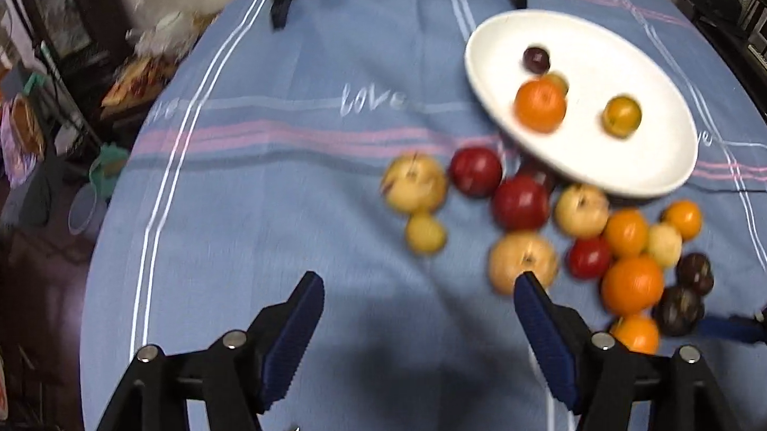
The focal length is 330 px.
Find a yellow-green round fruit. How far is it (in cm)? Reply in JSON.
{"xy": [424, 232], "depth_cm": 20.6}
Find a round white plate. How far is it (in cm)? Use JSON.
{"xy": [601, 65], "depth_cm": 31.6}
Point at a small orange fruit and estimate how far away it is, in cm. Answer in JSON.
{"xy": [633, 283], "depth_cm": 16.7}
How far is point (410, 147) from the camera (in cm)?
25.5
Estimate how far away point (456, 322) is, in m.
0.190
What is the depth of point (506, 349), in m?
0.181
